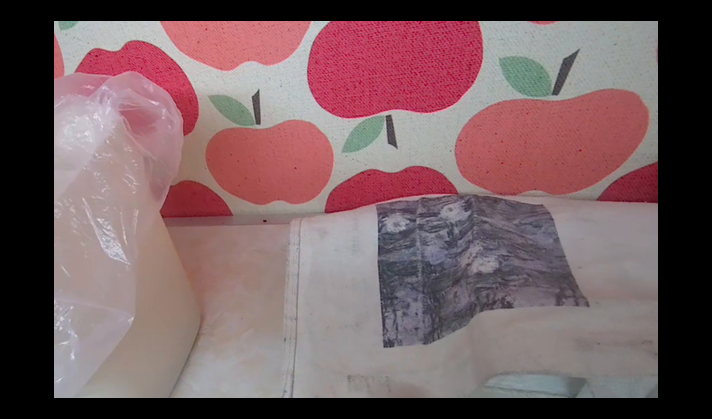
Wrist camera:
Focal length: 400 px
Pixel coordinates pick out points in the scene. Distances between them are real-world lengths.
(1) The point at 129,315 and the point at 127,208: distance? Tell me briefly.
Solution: About 0.071 m.
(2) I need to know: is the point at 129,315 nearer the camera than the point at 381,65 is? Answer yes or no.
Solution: yes
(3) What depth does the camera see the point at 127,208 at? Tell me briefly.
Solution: Approximately 0.258 m.
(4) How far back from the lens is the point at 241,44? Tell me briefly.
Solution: 0.487 m from the camera.
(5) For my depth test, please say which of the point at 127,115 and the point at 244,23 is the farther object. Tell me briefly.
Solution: The point at 244,23 is further away.
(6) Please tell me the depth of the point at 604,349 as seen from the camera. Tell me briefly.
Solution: Roughly 0.308 m.
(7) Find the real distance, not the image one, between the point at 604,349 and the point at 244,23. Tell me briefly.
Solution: Around 0.443 m, point to point.
